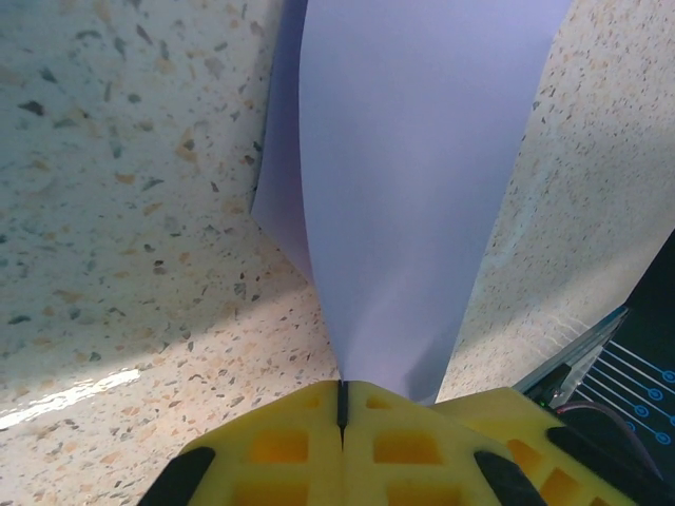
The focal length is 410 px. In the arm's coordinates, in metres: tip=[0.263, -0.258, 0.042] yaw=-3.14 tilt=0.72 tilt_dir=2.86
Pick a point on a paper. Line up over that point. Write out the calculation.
Paper: pixel (416, 90)
Where the gripper would land: (268, 323)
Offset right in the picture ≈ 0.048 m
Offset up in the picture ≈ 0.053 m
Picture right, in the arm's axes = (cos(yaw), sin(yaw)) = (cos(-3.14), sin(-3.14)) = (-1.000, -0.002)
Picture up, in the arm's axes = (-sin(yaw), cos(yaw)) = (0.002, -1.000)
Move = offset right × picture right + offset up × picture up = 0.048 × (-1.000, -0.002) + 0.053 × (0.002, -1.000) = (-0.048, -0.053) m
Goal = tip + move = (0.263, -0.258) + (-0.048, -0.053) = (0.215, -0.311) m
Distance to move = √((-0.048)² + (-0.053)²) = 0.072 m
Lined up before moving (within 0.02 m)? 0.072 ≥ 0.02, so no
